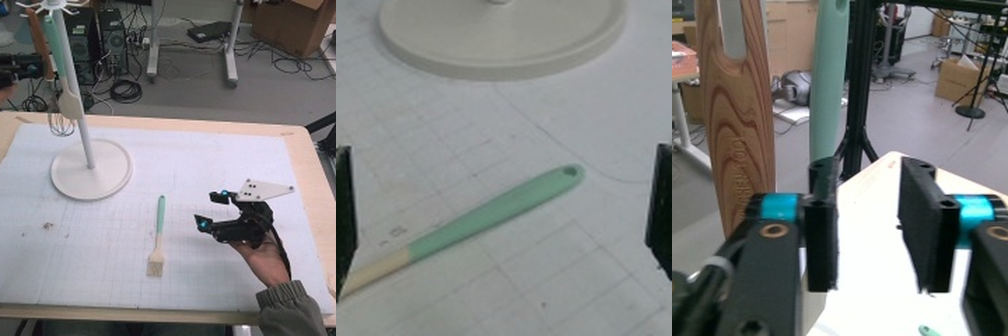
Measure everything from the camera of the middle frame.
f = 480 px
The straight-line distance between the spot at (502, 149) and the mint-handled brush at pixel (472, 222) is 6 cm.
The spot at (584, 63) and the spot at (560, 16) are 5 cm apart.
From the lens, the mint-handled brush at pixel (472, 222) is about 25 cm away.
Looking through the camera, the spot at (553, 162) is about 28 cm away.
distance from the spot at (372, 111) to the spot at (553, 162) is roughly 13 cm
For the spot at (383, 266) versus the spot at (502, 149), the deeper object is the spot at (502, 149).
